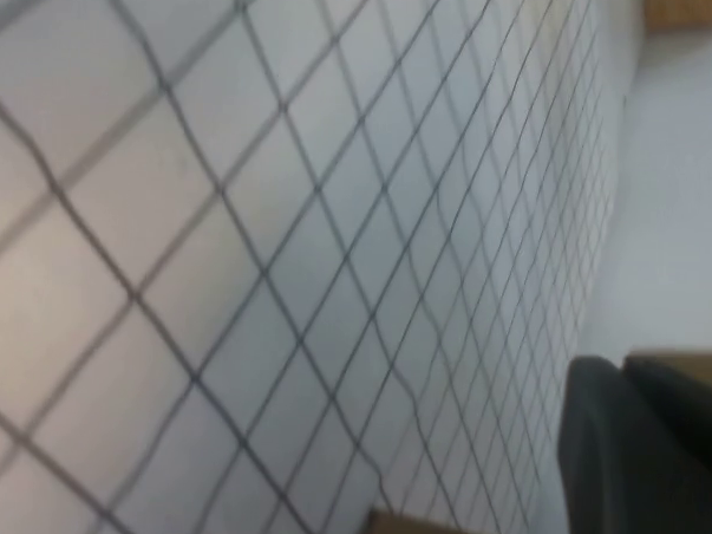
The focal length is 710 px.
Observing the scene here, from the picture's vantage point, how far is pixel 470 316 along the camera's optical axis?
1.477ft

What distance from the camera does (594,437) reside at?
0.100 metres

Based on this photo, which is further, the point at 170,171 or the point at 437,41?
the point at 437,41

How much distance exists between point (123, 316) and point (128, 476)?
4.7 centimetres

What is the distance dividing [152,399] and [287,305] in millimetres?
71

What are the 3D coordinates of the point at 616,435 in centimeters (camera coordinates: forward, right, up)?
(8.9, 3.2, -2.1)

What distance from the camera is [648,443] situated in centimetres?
8.6

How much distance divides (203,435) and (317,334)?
0.070m

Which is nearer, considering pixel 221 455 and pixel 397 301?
pixel 221 455

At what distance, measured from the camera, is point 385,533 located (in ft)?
1.011

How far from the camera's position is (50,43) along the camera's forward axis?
0.549ft

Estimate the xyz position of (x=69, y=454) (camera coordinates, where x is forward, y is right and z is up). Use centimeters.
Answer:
(18.2, -7.3, -4.8)

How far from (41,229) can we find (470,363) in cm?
33.1

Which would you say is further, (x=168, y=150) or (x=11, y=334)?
(x=168, y=150)

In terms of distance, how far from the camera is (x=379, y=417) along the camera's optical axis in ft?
1.139

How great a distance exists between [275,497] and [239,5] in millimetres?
179

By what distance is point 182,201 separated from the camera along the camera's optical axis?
0.692 feet

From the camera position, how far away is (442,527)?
30.5 cm

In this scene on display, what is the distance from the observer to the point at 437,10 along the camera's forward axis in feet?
1.229

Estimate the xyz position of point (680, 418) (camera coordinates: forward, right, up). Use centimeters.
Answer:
(9.5, 4.3, -2.0)

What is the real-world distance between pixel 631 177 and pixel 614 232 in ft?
0.285

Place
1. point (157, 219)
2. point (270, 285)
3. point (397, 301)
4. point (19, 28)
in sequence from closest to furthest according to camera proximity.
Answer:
point (19, 28) < point (157, 219) < point (270, 285) < point (397, 301)

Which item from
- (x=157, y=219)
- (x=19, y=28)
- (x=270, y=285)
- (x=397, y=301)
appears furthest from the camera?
(x=397, y=301)
